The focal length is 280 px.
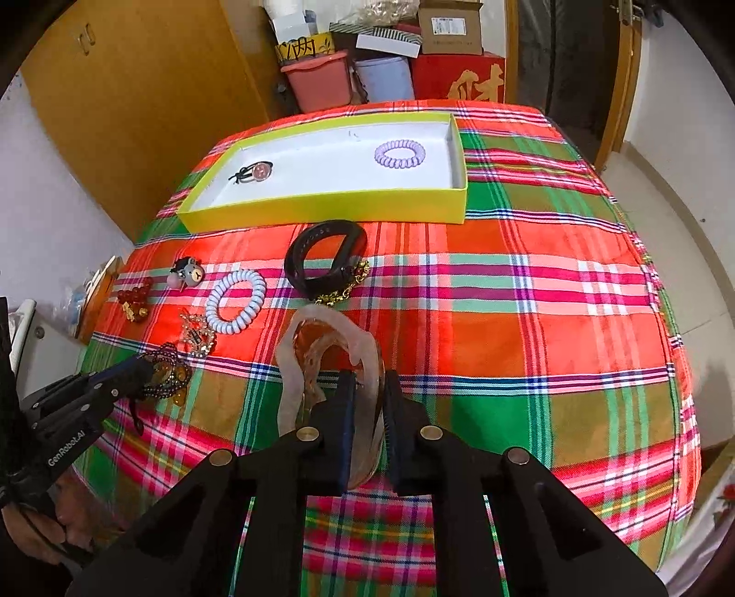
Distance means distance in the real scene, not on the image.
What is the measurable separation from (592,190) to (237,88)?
2.585 feet

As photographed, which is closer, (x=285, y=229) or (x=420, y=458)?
(x=420, y=458)

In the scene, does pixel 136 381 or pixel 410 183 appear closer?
pixel 136 381

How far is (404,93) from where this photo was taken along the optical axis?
80.4 cm

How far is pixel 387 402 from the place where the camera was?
9.6 centimetres

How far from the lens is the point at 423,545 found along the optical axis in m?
0.10

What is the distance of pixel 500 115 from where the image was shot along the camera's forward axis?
11.70 inches

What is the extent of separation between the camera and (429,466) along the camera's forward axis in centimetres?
6.8

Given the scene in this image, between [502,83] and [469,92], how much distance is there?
163mm

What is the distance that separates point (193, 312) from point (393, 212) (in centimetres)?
18.2

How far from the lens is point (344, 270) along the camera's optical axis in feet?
0.57

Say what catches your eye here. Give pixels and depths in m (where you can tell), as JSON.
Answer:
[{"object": "pink bead", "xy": [255, 172], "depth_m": 0.276}, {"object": "yellow tray", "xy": [321, 215], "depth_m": 0.221}, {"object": "red box", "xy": [464, 77], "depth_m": 0.774}, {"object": "wooden cabinet", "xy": [137, 101]}, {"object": "white coil tie", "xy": [236, 301]}, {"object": "orange bangle", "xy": [321, 348]}]

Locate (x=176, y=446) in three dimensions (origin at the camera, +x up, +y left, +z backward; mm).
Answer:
(-96, 132, -148)

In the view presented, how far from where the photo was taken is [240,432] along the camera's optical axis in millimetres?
149

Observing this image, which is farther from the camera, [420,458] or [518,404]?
[518,404]

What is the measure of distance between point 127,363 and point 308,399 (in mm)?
147

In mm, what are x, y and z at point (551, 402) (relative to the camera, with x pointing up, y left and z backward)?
(-52, -104, -126)

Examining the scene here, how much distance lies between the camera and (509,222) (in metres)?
0.19
